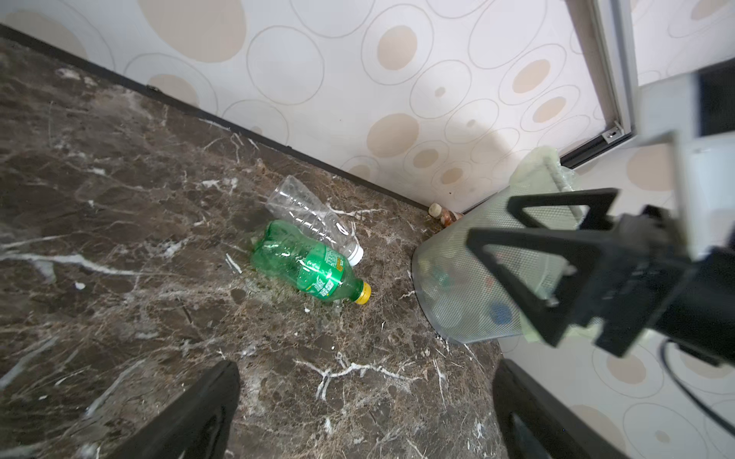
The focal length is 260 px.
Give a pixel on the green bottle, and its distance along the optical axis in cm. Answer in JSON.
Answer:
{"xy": [309, 264], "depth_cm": 29.7}

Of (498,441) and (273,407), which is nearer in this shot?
(273,407)

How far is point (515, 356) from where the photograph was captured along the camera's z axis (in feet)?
2.229

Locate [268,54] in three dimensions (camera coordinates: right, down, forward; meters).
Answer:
(-0.128, -0.218, 0.342)

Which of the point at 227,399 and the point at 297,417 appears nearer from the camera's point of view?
the point at 227,399

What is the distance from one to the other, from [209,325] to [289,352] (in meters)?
0.091

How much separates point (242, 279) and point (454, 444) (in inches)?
15.71

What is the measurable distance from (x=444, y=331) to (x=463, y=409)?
12.2 centimetres

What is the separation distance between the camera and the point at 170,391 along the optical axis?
8.54 inches

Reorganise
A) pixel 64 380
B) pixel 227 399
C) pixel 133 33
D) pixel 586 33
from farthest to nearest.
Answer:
pixel 586 33, pixel 133 33, pixel 64 380, pixel 227 399

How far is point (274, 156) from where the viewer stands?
40.6 centimetres

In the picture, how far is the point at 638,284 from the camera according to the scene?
0.444 ft

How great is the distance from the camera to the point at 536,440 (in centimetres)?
7.4

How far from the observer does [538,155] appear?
0.401 m

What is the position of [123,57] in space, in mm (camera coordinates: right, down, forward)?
(-291, -195, 309)

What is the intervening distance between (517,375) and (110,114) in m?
0.407

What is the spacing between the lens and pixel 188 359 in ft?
0.766

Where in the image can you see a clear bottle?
(310,216)

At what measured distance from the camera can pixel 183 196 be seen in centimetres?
29.0
